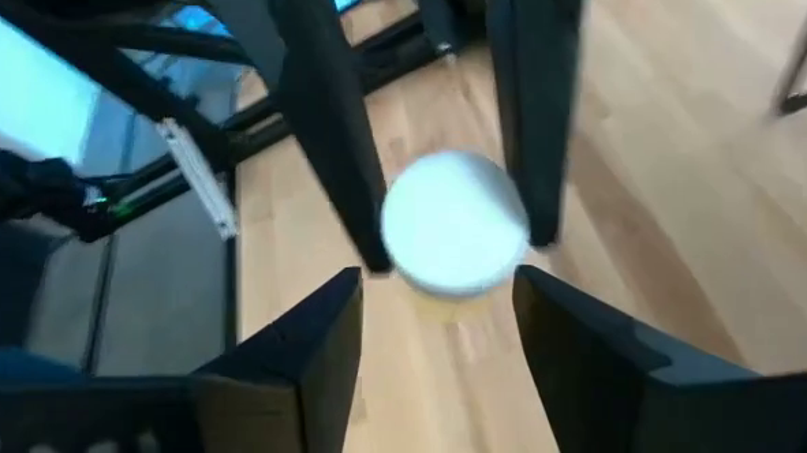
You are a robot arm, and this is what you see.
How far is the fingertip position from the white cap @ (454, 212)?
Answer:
29 mm
